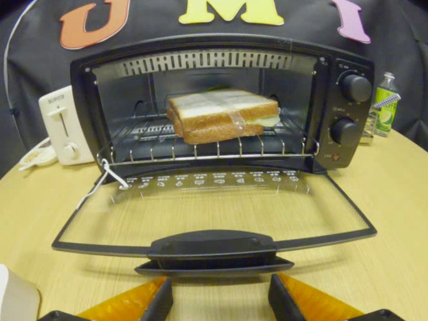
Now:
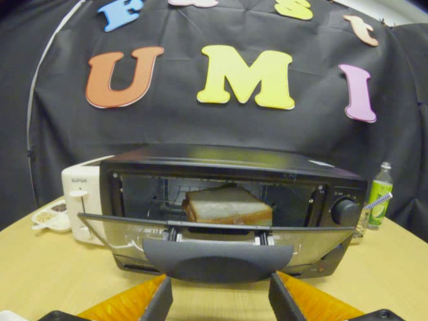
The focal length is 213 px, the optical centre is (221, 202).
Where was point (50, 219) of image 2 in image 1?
[37, 156]
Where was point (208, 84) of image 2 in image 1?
[189, 9]
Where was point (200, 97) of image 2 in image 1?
[182, 19]
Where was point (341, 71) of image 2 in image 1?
[330, 1]
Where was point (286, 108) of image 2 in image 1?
[275, 24]
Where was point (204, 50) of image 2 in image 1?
out of view
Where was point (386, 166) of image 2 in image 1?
[389, 75]
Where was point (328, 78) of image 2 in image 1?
[318, 4]
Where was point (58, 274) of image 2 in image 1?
[44, 202]
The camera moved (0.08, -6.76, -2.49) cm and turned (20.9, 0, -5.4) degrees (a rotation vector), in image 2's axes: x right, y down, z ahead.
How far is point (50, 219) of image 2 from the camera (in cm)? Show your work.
In image 1: (37, 156)
Lens distortion: too large to triangulate
Estimated depth ≈ 36.1 cm
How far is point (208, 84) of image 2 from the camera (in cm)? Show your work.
In image 1: (189, 9)
Lens distortion: too large to triangulate
Estimated depth ≈ 61.2 cm
